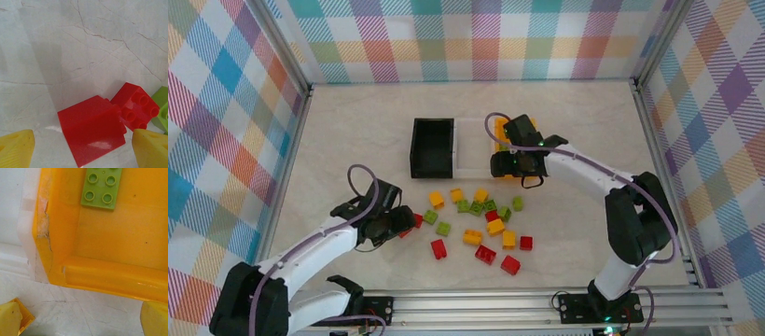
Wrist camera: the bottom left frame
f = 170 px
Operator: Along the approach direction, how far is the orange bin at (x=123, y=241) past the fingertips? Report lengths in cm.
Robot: 8.0 centimeters.
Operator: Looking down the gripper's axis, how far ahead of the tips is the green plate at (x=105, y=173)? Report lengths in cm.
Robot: 9.9 centimeters ahead.
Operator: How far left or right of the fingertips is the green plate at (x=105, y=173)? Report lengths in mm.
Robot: Approximately 23 millimeters right.
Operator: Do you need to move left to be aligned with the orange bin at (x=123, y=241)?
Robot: no
